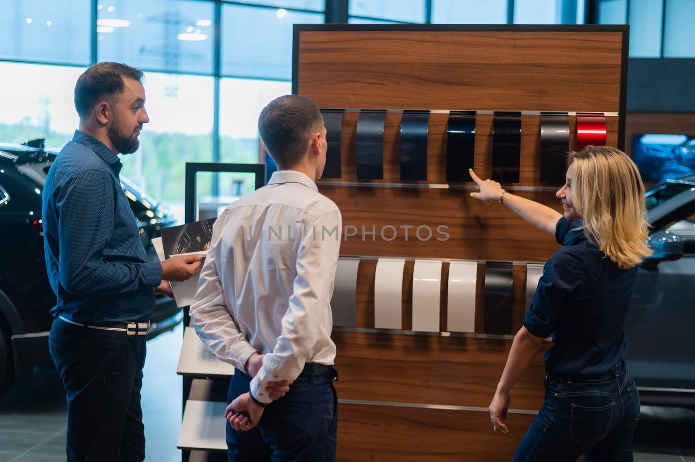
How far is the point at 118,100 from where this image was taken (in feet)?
6.34

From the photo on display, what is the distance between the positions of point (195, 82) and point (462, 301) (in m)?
6.82

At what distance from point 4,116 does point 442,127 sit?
7076 millimetres

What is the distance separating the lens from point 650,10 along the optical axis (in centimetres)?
973

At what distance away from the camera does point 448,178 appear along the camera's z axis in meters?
2.37

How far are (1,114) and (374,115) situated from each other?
6903mm

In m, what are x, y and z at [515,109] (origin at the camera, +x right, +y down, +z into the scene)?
(0.64, -0.46, 2.38)

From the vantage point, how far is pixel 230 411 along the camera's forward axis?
1484mm

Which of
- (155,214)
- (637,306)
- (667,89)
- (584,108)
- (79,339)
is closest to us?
(79,339)

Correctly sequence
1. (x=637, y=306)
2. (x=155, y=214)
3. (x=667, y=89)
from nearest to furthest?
(x=637, y=306)
(x=155, y=214)
(x=667, y=89)

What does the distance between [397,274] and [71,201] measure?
1.17 meters

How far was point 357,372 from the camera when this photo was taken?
2504 mm

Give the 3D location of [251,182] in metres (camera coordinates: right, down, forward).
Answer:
(-1.43, -0.72, 9.33)

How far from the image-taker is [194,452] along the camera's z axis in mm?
2783

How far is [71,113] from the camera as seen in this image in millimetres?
7883

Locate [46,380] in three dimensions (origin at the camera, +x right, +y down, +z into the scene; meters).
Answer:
(-2.08, 1.04, 4.35)

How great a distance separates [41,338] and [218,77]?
17.8 feet

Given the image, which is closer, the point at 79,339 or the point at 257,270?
the point at 257,270

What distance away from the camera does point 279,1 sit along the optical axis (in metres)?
8.62

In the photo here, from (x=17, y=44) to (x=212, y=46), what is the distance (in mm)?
2334

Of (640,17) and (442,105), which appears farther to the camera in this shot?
(640,17)

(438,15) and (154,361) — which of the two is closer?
(154,361)

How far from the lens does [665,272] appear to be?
3.36m
